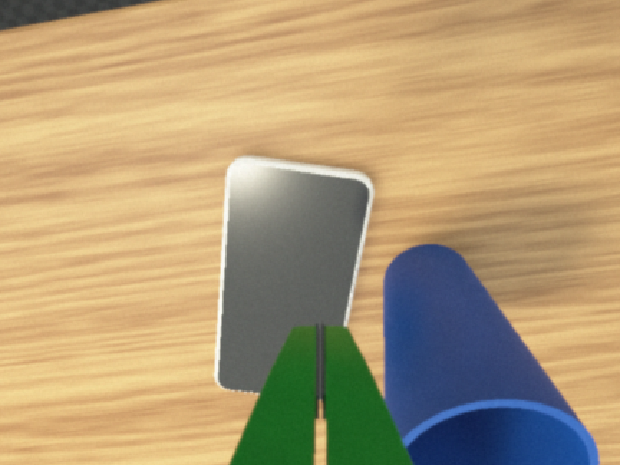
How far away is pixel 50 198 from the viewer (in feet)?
0.793

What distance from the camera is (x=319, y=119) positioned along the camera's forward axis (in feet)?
0.706

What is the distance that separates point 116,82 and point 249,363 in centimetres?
16.9

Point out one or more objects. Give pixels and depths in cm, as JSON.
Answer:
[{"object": "cup", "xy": [472, 369], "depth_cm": 15.0}, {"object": "phone", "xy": [284, 260], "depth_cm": 24.2}]

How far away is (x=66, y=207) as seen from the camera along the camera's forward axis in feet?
0.799

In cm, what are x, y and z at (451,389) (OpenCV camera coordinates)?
(4.5, 4.9, 14.6)

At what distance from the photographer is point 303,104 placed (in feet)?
0.696

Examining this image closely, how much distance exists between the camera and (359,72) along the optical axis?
20.4cm

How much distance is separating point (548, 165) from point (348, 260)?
11.0cm

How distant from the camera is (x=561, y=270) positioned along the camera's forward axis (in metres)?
0.246

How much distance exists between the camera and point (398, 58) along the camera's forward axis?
7.88 inches

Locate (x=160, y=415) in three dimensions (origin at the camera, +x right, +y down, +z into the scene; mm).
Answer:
(-98, 119, 311)

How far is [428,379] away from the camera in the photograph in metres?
0.155
